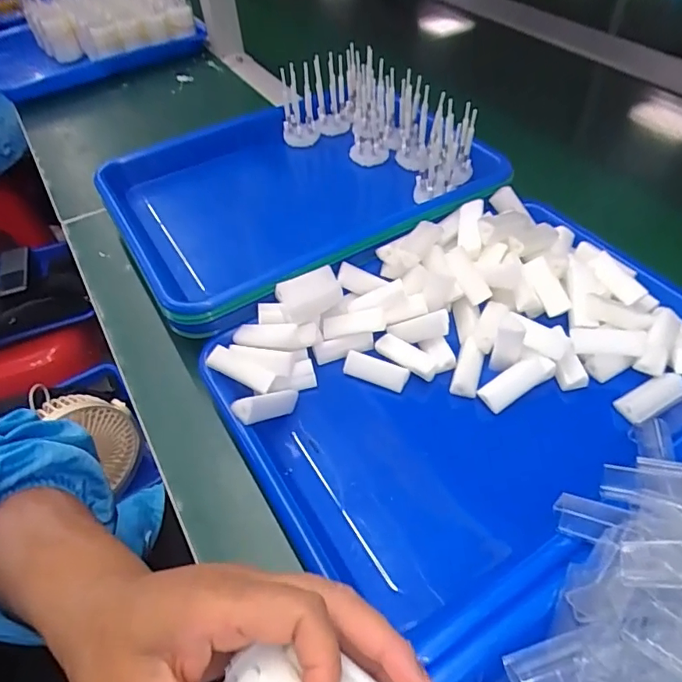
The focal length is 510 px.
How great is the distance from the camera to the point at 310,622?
18.4 cm

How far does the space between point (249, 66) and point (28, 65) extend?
0.389 metres

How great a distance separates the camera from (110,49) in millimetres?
692

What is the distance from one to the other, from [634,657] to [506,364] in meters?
0.189

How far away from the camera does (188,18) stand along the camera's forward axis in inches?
28.33

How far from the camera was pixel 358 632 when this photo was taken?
0.196 metres

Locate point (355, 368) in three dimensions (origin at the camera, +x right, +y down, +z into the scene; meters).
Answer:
(0.011, 0.020, 0.371)

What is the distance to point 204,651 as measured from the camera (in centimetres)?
18.5

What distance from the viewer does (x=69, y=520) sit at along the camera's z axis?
27.4 centimetres

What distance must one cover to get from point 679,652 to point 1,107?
1.229 meters

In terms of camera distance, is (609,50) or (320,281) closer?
(320,281)

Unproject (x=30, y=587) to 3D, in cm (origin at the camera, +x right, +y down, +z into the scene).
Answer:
(-14.7, 11.6, 23.9)

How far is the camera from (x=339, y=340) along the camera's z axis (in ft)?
1.232

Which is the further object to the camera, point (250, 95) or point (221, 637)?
point (250, 95)

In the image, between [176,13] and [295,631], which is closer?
[295,631]

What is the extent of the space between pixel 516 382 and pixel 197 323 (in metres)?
0.232

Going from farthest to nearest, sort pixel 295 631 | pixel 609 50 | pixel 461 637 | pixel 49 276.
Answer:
pixel 609 50 > pixel 49 276 > pixel 461 637 > pixel 295 631

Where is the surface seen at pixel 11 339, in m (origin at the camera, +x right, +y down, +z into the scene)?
(-0.545, -0.002, 0.838)

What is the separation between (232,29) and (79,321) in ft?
1.727

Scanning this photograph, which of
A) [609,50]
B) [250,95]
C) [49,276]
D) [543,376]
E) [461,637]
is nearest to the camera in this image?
[461,637]

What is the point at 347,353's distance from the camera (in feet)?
1.245

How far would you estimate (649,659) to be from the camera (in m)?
0.208

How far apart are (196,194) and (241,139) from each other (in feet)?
0.263
